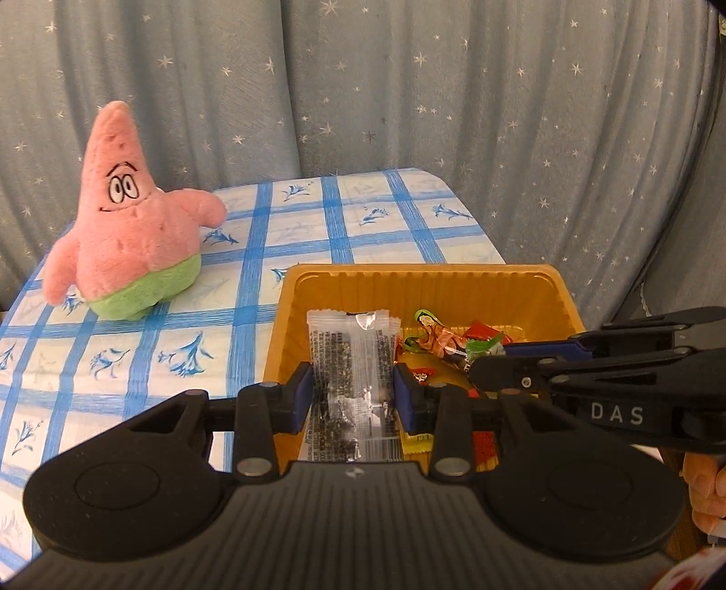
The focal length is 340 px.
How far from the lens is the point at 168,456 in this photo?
0.189 feet

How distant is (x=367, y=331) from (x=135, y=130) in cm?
35.2

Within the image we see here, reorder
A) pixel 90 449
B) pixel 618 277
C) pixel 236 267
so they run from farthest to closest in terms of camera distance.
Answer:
pixel 618 277 → pixel 236 267 → pixel 90 449

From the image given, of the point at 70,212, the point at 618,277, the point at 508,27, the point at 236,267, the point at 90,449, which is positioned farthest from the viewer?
the point at 618,277

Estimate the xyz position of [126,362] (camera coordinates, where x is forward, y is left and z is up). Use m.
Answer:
(0.312, 0.256, -0.085)

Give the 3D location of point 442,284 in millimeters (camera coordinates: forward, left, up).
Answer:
(313, -83, 3)

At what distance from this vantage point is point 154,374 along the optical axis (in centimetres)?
30.5

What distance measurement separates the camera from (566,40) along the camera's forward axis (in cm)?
48.8

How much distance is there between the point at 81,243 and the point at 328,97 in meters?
0.51

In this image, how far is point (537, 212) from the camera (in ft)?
2.65

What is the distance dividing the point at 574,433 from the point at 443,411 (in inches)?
1.49

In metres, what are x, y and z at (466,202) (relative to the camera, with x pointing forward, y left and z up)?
(0.802, -0.283, 0.213)

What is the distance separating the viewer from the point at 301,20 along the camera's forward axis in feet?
1.49

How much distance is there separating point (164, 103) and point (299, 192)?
1.191 feet

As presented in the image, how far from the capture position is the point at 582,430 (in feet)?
0.20

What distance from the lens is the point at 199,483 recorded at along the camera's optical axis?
2.04 inches

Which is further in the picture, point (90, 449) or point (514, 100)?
point (514, 100)

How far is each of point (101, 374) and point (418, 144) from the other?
664mm

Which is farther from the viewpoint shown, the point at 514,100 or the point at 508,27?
the point at 514,100

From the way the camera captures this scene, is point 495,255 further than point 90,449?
Yes

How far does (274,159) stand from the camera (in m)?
0.57

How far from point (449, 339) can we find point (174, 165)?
676 mm

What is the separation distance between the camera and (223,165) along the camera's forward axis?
0.58 metres
